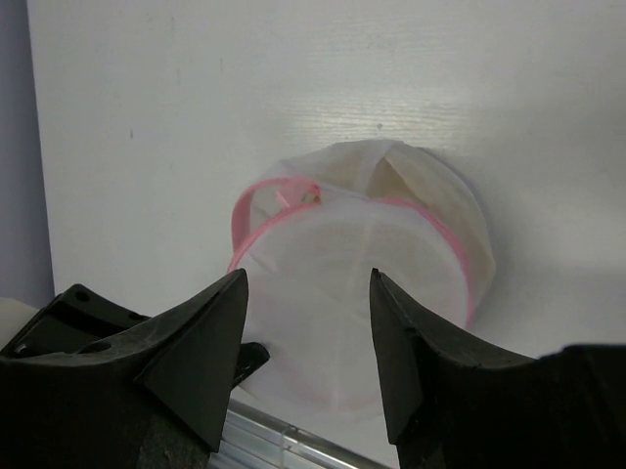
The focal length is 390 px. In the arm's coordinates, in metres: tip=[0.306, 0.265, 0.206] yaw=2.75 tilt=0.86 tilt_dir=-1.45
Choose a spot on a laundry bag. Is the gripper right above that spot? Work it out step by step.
Laundry bag: at (342, 210)
Spot straight below the gripper: (380, 248)
Offset right in the image ≈ -0.019 m
Offset up in the image ≈ 0.022 m
Image right, in the arm's axes = (cos(yaw), sin(yaw)) = (cos(2.75), sin(2.75)) = (-0.924, 0.382)
Image up, in the arm's axes = (-sin(yaw), cos(yaw)) = (-0.382, -0.924)
Move = offset right · image right + offset up · image up = -0.019 · (-0.924, 0.382) + 0.022 · (-0.382, -0.924) = (0.009, -0.028) m
Target = tip + move = (0.306, 0.265) + (0.009, -0.028) = (0.315, 0.237) m
Length of the move = √(0.009² + (-0.028)²) = 0.029 m
Lined up (within 0.02 m)? 0.029 ≥ 0.02, so no
